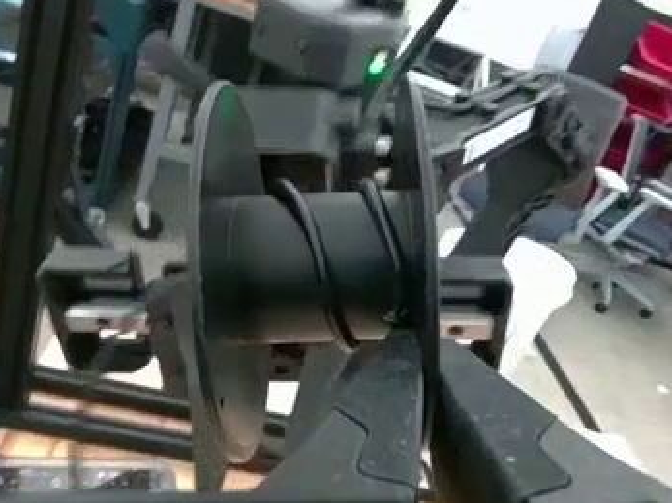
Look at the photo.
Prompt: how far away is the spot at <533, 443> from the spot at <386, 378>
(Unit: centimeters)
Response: 2.4 cm

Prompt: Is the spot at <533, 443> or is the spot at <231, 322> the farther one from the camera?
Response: The spot at <231, 322>

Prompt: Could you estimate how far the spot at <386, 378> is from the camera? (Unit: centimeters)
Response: 8.5 cm

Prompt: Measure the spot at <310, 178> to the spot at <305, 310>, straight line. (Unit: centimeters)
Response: 12.1 cm

